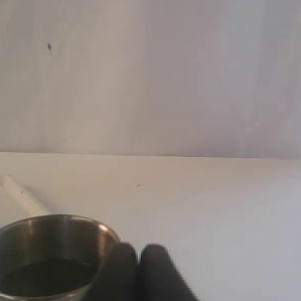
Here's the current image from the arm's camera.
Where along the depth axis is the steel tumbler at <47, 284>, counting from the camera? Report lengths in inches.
11.8
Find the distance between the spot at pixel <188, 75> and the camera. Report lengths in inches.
28.0
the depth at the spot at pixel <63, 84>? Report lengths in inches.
28.9
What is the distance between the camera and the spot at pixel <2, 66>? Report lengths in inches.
28.8
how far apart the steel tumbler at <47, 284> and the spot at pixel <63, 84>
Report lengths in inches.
18.6
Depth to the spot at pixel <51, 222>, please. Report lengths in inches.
12.4
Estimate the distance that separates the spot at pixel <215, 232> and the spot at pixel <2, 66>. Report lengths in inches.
16.0
